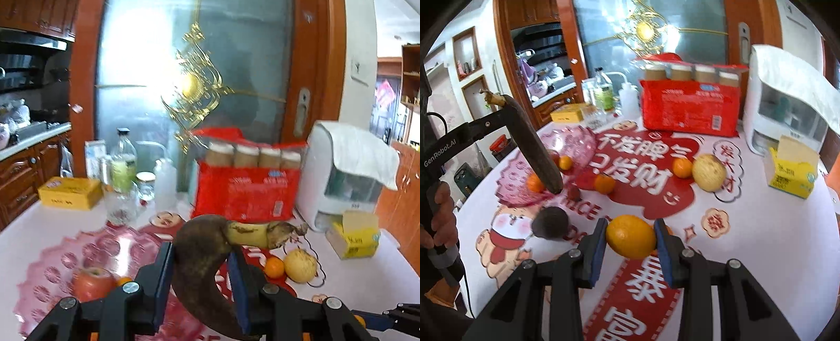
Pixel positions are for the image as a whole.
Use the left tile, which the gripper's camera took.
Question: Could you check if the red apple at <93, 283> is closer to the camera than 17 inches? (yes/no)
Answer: Yes

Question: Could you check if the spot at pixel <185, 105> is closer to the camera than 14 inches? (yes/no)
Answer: No

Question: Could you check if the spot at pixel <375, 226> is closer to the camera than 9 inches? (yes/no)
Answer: No

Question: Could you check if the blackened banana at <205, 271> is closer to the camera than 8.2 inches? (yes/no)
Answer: Yes

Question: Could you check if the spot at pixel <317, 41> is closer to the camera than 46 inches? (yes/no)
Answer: Yes

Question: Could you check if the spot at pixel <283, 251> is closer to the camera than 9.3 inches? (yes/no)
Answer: No

